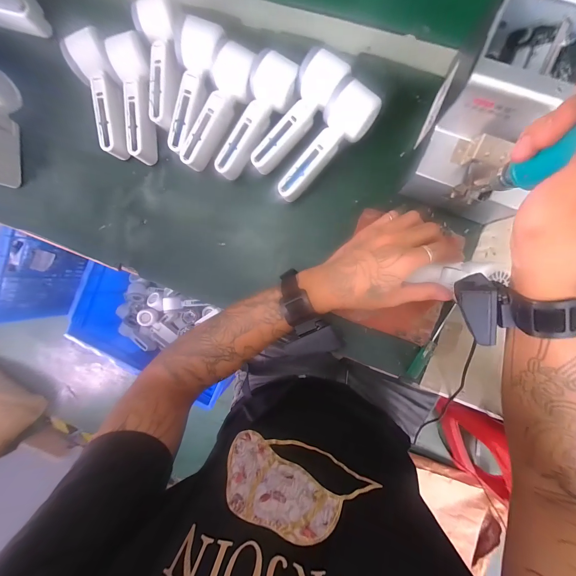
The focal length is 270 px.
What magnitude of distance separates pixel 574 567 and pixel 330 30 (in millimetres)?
612

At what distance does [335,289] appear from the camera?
304 millimetres

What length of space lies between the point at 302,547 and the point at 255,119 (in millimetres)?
455

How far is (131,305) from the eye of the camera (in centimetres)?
89.4

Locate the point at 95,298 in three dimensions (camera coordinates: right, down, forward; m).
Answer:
(-0.570, 0.032, 0.808)

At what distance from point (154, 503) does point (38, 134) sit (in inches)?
21.73

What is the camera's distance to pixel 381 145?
37.0 cm

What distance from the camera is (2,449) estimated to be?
1.05 m

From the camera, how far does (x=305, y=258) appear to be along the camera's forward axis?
41.4cm

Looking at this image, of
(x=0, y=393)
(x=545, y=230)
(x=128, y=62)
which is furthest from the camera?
(x=0, y=393)

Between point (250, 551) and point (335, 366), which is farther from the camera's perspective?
point (335, 366)

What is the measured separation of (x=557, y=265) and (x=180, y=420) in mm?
374

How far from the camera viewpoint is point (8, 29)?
0.39 metres

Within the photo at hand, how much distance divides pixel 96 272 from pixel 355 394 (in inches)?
30.11

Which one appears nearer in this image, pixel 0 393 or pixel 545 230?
pixel 545 230

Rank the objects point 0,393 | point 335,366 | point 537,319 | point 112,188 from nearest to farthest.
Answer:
1. point 537,319
2. point 112,188
3. point 335,366
4. point 0,393

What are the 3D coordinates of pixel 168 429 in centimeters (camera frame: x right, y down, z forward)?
(-12.7, 15.0, 29.0)

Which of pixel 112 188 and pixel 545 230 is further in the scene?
pixel 112 188

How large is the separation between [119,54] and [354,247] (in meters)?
0.39

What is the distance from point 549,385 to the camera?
0.24 m

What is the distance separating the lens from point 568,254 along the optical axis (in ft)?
0.62

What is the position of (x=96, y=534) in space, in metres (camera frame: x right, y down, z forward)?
(-0.141, 0.182, 0.202)

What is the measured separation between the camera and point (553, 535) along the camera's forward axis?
0.737 ft
